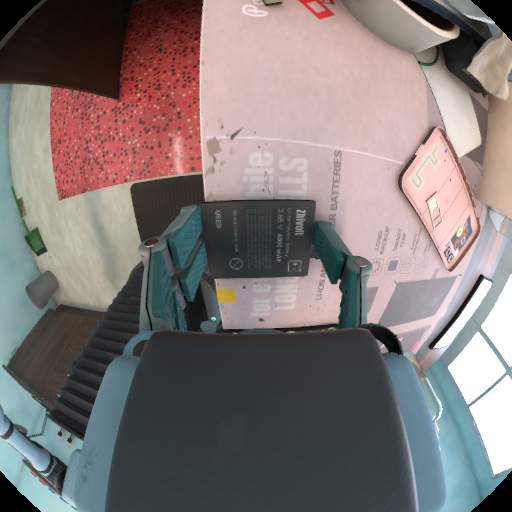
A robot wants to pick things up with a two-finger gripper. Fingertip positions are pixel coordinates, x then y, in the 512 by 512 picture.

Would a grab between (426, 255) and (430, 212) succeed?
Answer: No

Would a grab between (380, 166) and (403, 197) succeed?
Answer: No

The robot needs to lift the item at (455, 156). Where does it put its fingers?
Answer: [[450, 181], [461, 143]]

